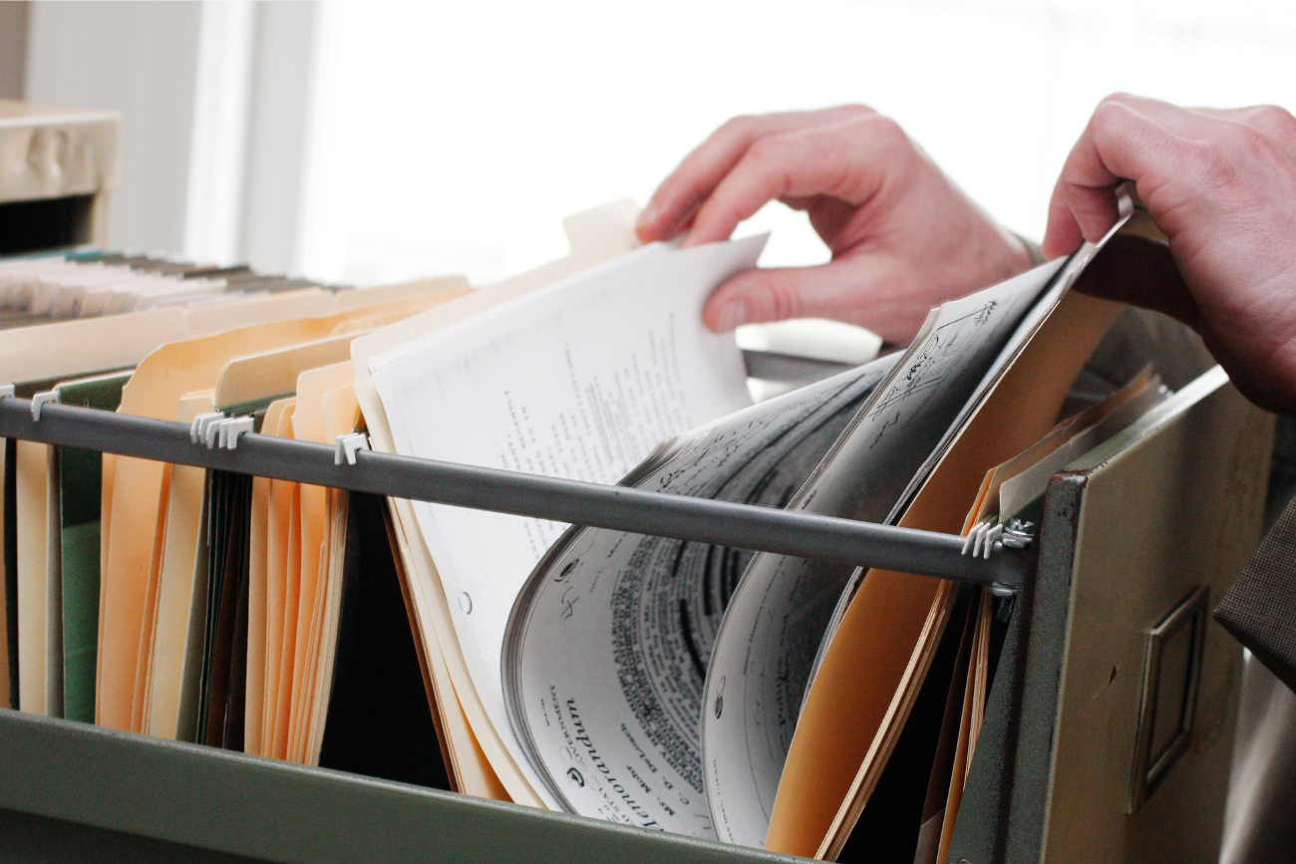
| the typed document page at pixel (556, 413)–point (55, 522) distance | 7.6 in |
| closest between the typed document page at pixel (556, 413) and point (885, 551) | Point (885, 551) |
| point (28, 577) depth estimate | 21.8 in |
